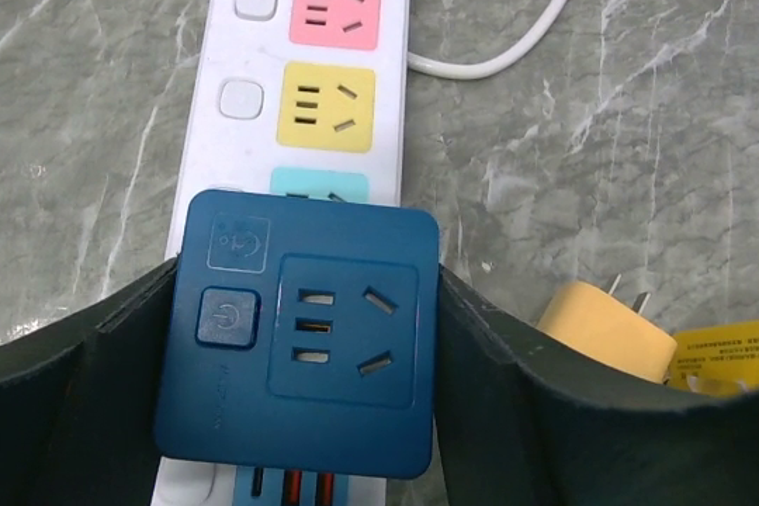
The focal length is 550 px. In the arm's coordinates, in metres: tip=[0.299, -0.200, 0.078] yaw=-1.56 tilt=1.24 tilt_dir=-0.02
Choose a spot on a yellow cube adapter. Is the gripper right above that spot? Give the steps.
Yellow cube adapter: at (585, 316)
Where the gripper would land: (306, 272)
Error right in the picture ≈ 0.099 m
Error up in the picture ≈ -0.003 m
Picture right, in the arm's axes = (cos(yaw), sin(yaw)) = (cos(-1.56), sin(-1.56)) = (0.011, -1.000)
Picture up, in the arm's axes = (-sin(yaw), cos(yaw)) = (1.000, 0.011)
Move = error right * picture right + error up * picture up = 0.099 * (0.011, -1.000) + (-0.003) * (1.000, 0.011) = (-0.002, -0.099) m
Goal = tip + move = (0.299, -0.200) + (-0.002, -0.099) = (0.297, -0.299) m
Distance to move = sqrt((-0.002)^2 + (-0.099)^2) = 0.099 m
Lined up (within 0.02 m)? 0.099 >= 0.02, so no
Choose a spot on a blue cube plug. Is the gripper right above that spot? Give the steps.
Blue cube plug: at (304, 333)
Where the gripper would land: (306, 272)
Error right in the picture ≈ -0.001 m
Error up in the picture ≈ -0.019 m
Picture right, in the arm's axes = (cos(yaw), sin(yaw)) = (cos(-1.56), sin(-1.56)) = (0.011, -1.000)
Picture up, in the arm's axes = (-sin(yaw), cos(yaw)) = (1.000, 0.011)
Move = error right * picture right + error up * picture up = -0.001 * (0.011, -1.000) + (-0.019) * (1.000, 0.011) = (-0.019, 0.001) m
Goal = tip + move = (0.299, -0.200) + (-0.019, 0.001) = (0.280, -0.199) m
Distance to move = sqrt((-0.019)^2 + 0.001^2) = 0.019 m
Lined up (within 0.02 m)? 0.019 < 0.02, so yes
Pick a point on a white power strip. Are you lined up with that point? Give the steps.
White power strip: at (297, 113)
Where the gripper would land: (306, 272)
Error right in the picture ≈ -0.003 m
Error up in the picture ≈ 0.062 m
Picture right, in the arm's axes = (cos(yaw), sin(yaw)) = (cos(-1.56), sin(-1.56)) = (0.011, -1.000)
Picture up, in the arm's axes = (-sin(yaw), cos(yaw)) = (1.000, 0.011)
Move = error right * picture right + error up * picture up = -0.003 * (0.011, -1.000) + 0.062 * (1.000, 0.011) = (0.062, 0.004) m
Goal = tip + move = (0.299, -0.200) + (0.062, 0.004) = (0.361, -0.196) m
Distance to move = sqrt(0.062^2 + 0.004^2) = 0.062 m
Lined up (within 0.02 m)? 0.062 >= 0.02, so no
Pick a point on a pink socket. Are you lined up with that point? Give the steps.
Pink socket: at (335, 6)
Where the gripper would land: (306, 272)
Error right in the picture ≈ 0.009 m
Error up in the picture ≈ 0.108 m
Picture right, in the arm's axes = (cos(yaw), sin(yaw)) = (cos(-1.56), sin(-1.56)) = (0.011, -1.000)
Picture up, in the arm's axes = (-sin(yaw), cos(yaw)) = (1.000, 0.011)
Move = error right * picture right + error up * picture up = 0.009 * (0.011, -1.000) + 0.108 * (1.000, 0.011) = (0.108, -0.008) m
Goal = tip + move = (0.299, -0.200) + (0.108, -0.008) = (0.407, -0.208) m
Distance to move = sqrt(0.108^2 + (-0.008)^2) = 0.108 m
Lined up (within 0.02 m)? 0.108 >= 0.02, so no
